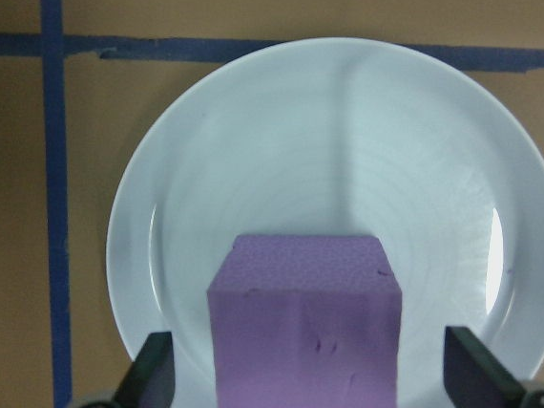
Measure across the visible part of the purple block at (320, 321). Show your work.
Physical span ≈ 6.0 cm
Opposite edges: (210, 321), (400, 321)
Apparent span = 400 − 210 = 190 px
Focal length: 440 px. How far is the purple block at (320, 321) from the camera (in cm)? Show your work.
Depth = focal length × physical span ÷ apparent span = 440 × 6.0 ÷ 190 = 13.9 cm
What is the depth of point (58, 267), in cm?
21.3
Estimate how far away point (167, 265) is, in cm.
20.5
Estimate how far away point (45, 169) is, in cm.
20.7
